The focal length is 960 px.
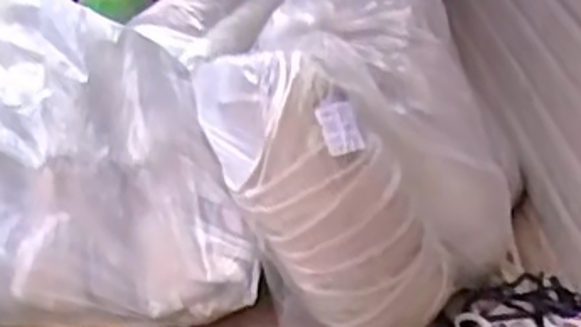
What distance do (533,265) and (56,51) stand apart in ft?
2.202

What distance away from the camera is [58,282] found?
1014mm

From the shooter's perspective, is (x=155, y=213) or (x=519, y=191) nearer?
(x=155, y=213)

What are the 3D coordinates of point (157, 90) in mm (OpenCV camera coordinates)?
(-155, -85, 1114)

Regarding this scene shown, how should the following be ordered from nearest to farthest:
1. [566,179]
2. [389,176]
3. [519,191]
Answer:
1. [389,176]
2. [566,179]
3. [519,191]

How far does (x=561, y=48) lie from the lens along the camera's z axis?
126.2 cm

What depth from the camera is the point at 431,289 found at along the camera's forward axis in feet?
3.410

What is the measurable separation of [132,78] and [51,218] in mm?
196

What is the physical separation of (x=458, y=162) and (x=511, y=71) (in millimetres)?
494

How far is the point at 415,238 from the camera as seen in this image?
100.6 centimetres

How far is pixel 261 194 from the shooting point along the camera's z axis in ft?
3.228

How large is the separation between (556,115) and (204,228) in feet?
1.633

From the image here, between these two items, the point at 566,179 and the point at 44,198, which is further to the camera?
the point at 566,179

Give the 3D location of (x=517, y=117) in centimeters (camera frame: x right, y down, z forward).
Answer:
(32.8, -6.7, 138.7)

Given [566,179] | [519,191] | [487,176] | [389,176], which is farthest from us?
[519,191]

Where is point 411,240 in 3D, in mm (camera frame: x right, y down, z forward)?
(127, 80, 1004)

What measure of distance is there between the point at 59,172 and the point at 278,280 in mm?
267

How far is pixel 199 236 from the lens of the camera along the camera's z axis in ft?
3.460

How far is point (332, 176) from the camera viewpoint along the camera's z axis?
97.5cm

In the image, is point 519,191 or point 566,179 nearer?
point 566,179

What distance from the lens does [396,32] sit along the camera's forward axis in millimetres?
1135

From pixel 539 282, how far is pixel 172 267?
17.14 inches

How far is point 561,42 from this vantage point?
1266mm
